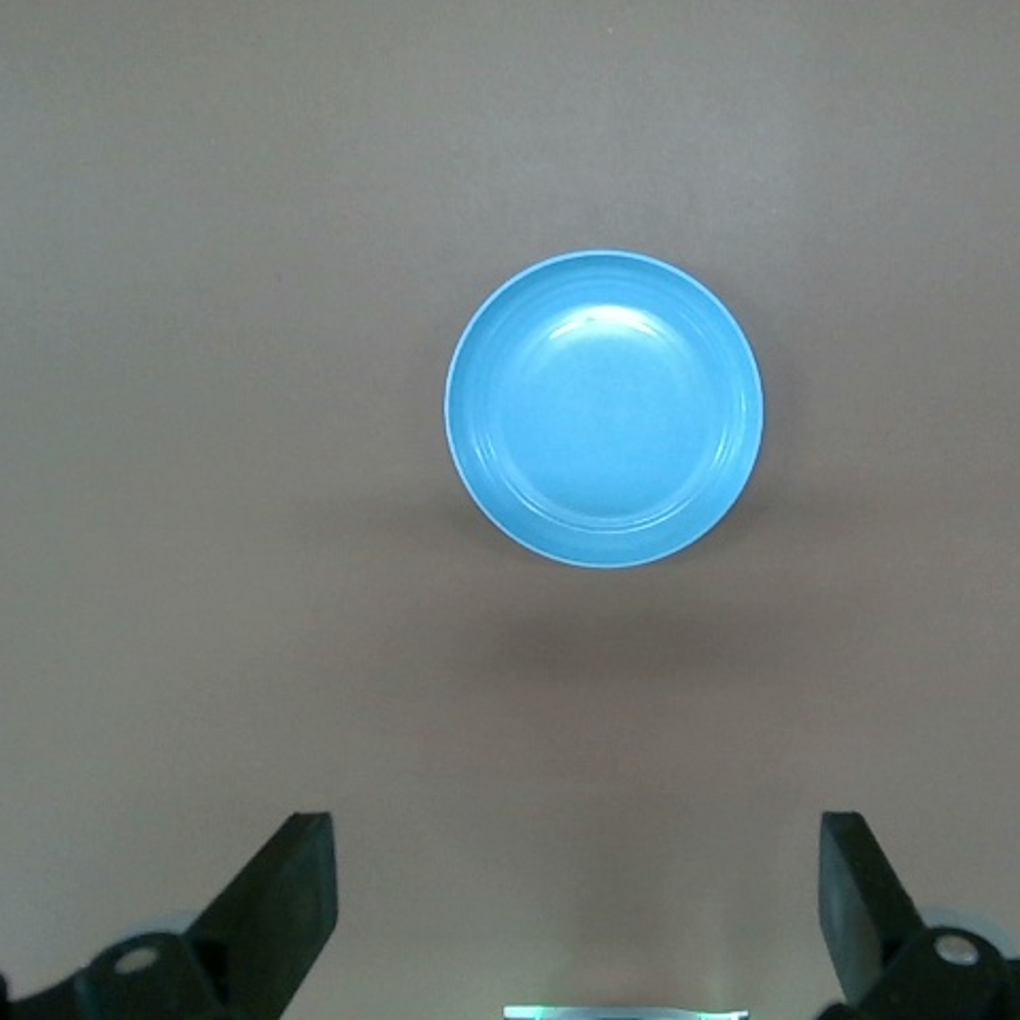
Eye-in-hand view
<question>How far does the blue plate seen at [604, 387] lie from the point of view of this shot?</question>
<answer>52.8 cm or so.</answer>
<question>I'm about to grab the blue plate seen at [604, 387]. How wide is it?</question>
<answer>That'd be about 19.6 cm.</answer>
